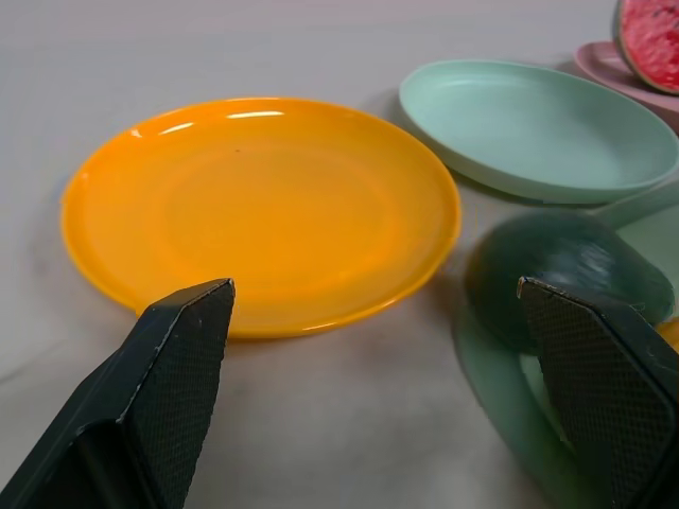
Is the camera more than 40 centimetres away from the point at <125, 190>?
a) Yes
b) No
b

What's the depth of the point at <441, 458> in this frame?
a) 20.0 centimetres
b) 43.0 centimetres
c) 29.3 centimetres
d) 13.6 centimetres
d

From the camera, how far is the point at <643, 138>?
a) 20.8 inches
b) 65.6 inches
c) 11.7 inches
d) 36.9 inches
c

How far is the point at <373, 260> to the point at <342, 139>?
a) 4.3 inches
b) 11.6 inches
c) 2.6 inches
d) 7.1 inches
a

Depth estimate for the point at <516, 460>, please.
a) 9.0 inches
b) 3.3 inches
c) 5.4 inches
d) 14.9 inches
c

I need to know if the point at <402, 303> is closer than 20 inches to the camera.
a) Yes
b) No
a

